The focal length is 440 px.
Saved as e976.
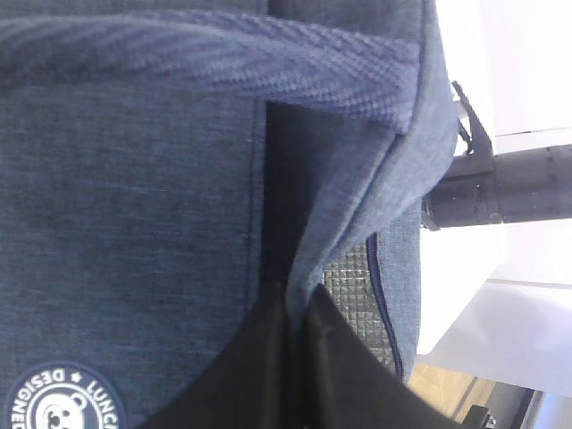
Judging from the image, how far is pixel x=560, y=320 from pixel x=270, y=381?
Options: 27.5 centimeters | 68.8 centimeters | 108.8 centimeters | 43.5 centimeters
108.8 centimeters

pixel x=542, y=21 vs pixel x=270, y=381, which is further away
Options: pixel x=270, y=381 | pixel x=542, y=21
pixel x=542, y=21

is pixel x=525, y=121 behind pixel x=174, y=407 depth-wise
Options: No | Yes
Yes

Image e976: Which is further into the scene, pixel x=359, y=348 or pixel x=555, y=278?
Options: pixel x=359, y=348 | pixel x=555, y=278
pixel x=555, y=278

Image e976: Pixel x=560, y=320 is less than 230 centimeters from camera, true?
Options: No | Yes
Yes

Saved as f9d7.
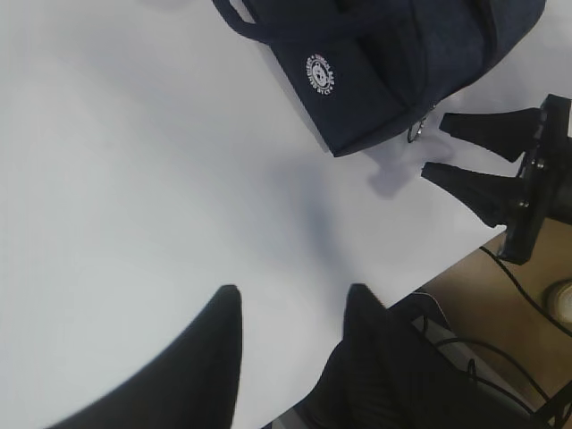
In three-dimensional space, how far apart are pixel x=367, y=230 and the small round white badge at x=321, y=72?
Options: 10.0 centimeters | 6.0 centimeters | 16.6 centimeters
16.6 centimeters

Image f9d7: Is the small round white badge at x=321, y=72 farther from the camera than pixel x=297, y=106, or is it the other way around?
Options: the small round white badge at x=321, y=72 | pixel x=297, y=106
pixel x=297, y=106

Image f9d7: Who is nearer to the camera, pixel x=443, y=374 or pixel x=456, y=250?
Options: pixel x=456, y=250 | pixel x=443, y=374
pixel x=443, y=374

